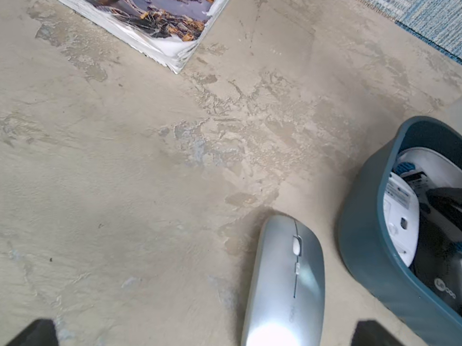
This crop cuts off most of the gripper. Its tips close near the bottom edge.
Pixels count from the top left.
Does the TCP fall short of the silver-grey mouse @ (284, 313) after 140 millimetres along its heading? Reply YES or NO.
NO
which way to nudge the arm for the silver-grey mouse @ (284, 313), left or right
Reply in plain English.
With the gripper as reference, the silver-grey mouse @ (284, 313) sits to the right.
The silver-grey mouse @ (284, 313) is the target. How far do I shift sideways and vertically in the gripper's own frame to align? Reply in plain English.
To center the silver-grey mouse @ (284, 313) on the tool axis, the gripper moves 51 millimetres to the right and 96 millimetres down.
